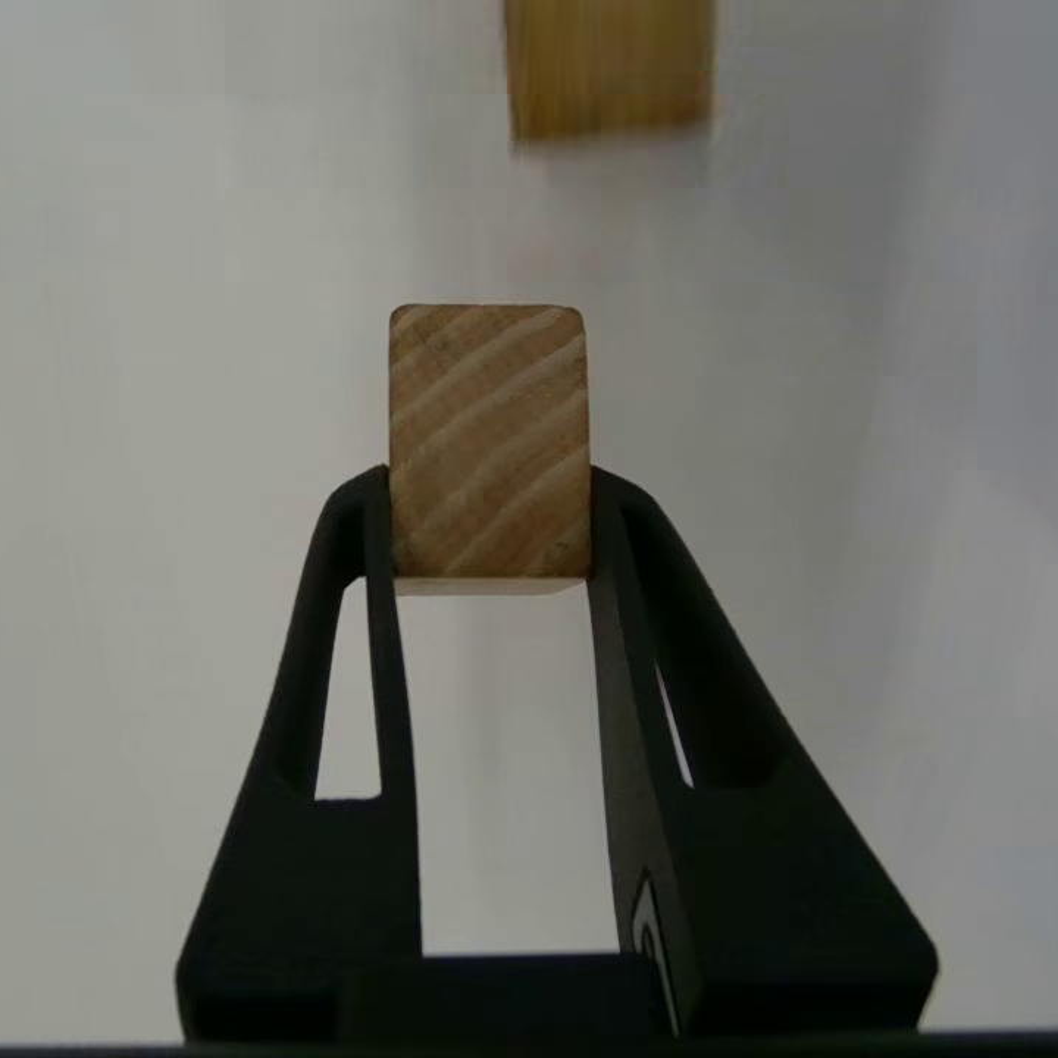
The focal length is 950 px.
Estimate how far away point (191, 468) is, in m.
0.232
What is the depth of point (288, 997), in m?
0.067
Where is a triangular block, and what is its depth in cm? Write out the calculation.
Position in the image: (487, 428)
Endpoints: (490, 304), (490, 592)
Size in pixels = 592 − 304 = 288 px
Actual size ≈ 3.6 cm
Distance = focal length × actual size / size in pixels = 950 × 3.6 / 288 = 11.9 cm
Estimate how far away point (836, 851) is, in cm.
7.6
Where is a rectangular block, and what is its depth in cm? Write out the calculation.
Position in the image: (609, 66)
Endpoints: (506, 72), (713, 72)
Size in pixels = 713 − 506 = 207 px
Actual size ≈ 3.1 cm
Distance = focal length × actual size / size in pixels = 950 × 3.1 / 207 = 14.2 cm
